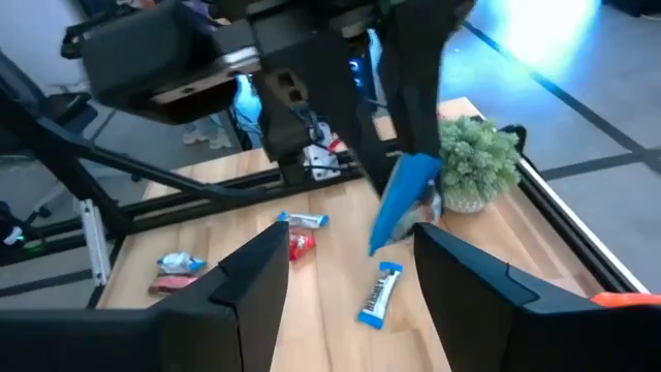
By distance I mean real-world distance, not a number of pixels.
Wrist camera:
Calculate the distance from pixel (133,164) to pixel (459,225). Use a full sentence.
Between pixel (133,164) and pixel (459,225), the distance is 543 mm.
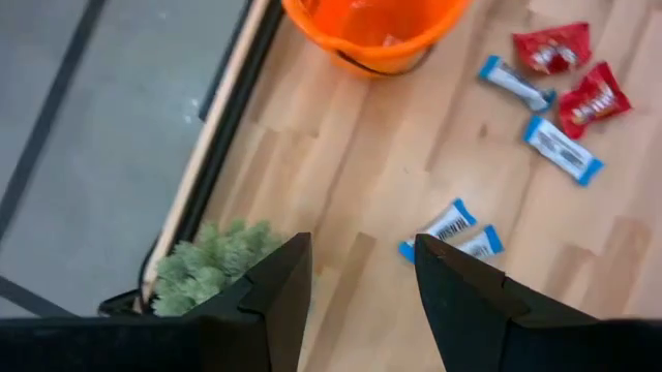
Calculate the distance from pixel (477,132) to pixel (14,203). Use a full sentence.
Between pixel (477,132) and pixel (14,203), the distance is 1734 mm.
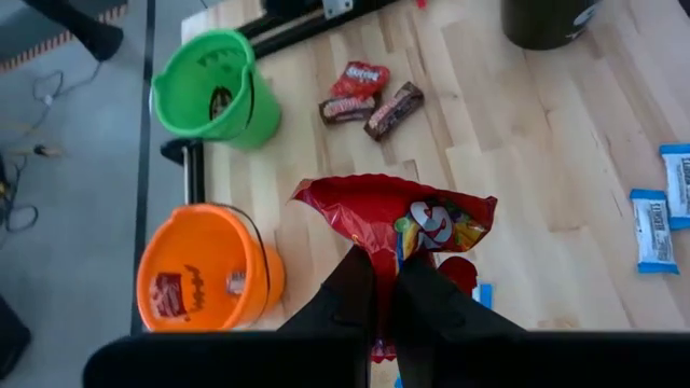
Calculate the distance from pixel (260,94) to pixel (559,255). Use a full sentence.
Between pixel (260,94) and pixel (559,255), the distance is 438 mm.
